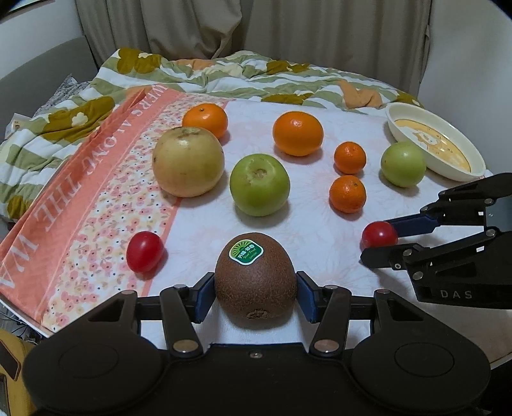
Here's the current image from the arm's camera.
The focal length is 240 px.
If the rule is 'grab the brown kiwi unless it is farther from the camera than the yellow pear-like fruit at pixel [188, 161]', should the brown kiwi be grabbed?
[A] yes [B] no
[A]

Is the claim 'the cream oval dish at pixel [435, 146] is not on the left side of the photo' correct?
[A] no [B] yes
[B]

